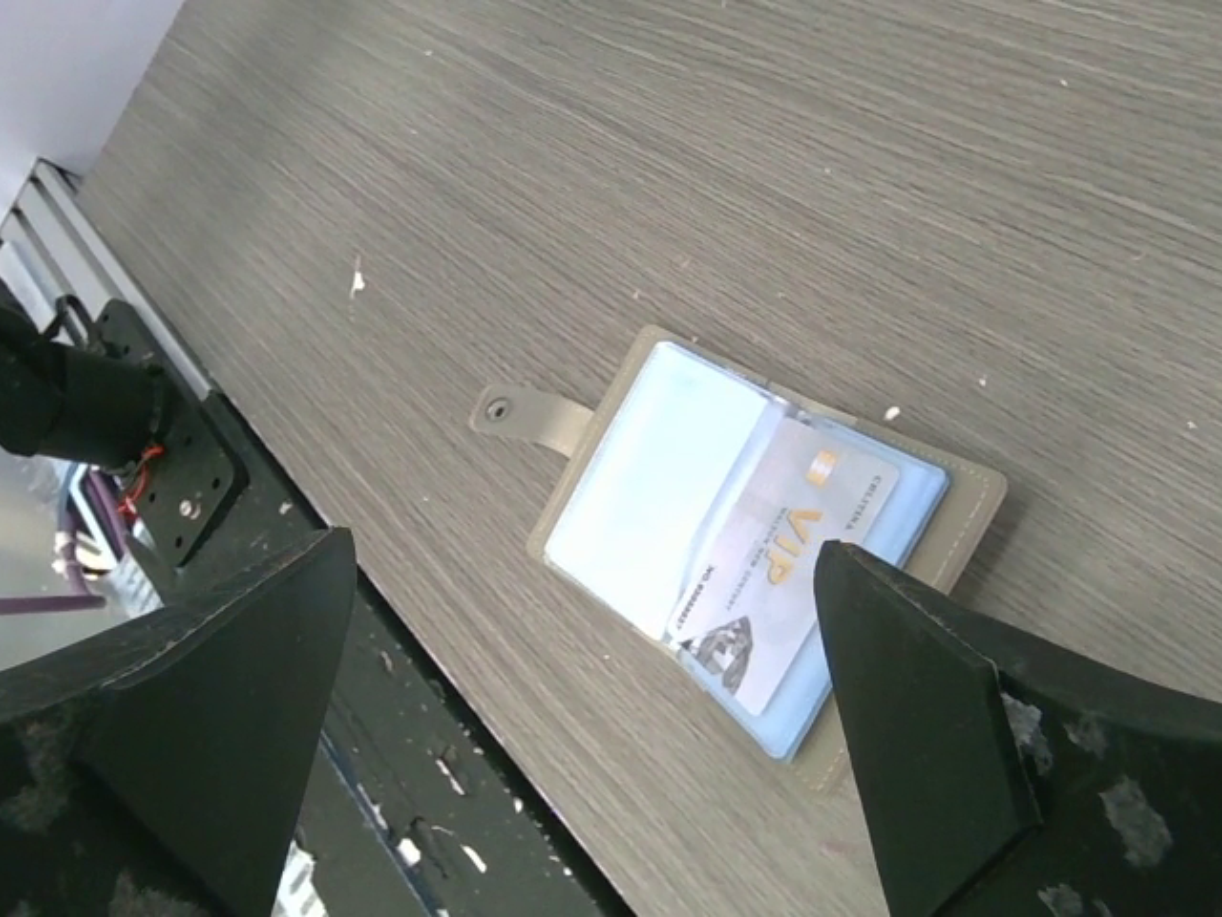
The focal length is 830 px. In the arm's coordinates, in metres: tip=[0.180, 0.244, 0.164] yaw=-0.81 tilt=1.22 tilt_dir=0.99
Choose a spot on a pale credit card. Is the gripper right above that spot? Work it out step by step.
Pale credit card: pixel (821, 486)
Going straight down, the gripper lands at: (792, 611)
Gap right in the picture ~ 0.012 m
Gap up in the picture ~ 0.038 m
Picture right, in the arm's axes = (cos(yaw), sin(yaw)) = (cos(-0.81), sin(-0.81)) = (0.689, -0.724)
Picture up, in the arm's axes = (-sin(yaw), cos(yaw)) = (0.724, 0.689)
Move = gap right * picture right + gap up * picture up = 0.012 * (0.689, -0.724) + 0.038 * (0.724, 0.689) = (0.036, 0.017) m
Goal = tip + move = (0.180, 0.244) + (0.036, 0.017) = (0.216, 0.261) m
Distance to move = sqrt(0.036**2 + 0.017**2) = 0.040 m
Lined up (within 0.02 m)? 0.040 >= 0.02, so no
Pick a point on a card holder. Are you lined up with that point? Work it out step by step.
Card holder: pixel (524, 415)
Going straight down, the gripper lands at: (792, 611)
Gap right in the picture ~ -0.100 m
Gap up in the picture ~ 0.079 m
Picture right, in the arm's axes = (cos(yaw), sin(yaw)) = (cos(-0.81), sin(-0.81)) = (0.689, -0.724)
Picture up, in the arm's axes = (-sin(yaw), cos(yaw)) = (0.724, 0.689)
Move = gap right * picture right + gap up * picture up = -0.100 * (0.689, -0.724) + 0.079 * (0.724, 0.689) = (-0.012, 0.127) m
Goal = tip + move = (0.180, 0.244) + (-0.012, 0.127) = (0.168, 0.371) m
Distance to move = sqrt((-0.012)**2 + 0.127**2) = 0.128 m
Lined up (within 0.02 m)? 0.128 >= 0.02, so no
